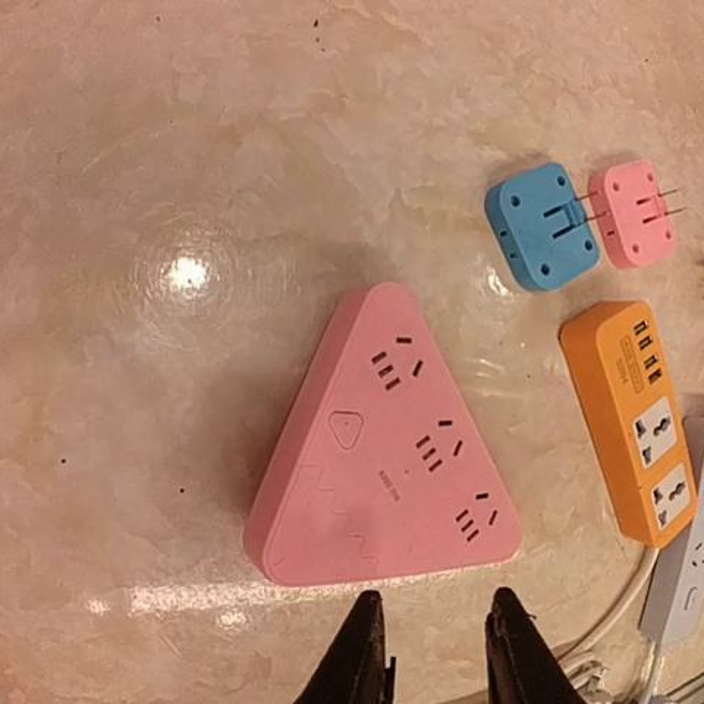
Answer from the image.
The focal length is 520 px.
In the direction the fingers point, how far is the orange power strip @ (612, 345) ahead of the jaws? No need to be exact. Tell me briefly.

Approximately 181 mm.

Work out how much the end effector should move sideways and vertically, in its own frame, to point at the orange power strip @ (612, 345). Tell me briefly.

It's 99 mm right and 28 mm down.

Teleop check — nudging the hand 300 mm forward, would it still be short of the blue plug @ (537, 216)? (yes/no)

no

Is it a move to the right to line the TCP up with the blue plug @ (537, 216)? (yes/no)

yes

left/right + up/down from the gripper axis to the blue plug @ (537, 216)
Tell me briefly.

It's 58 mm right and 35 mm up.

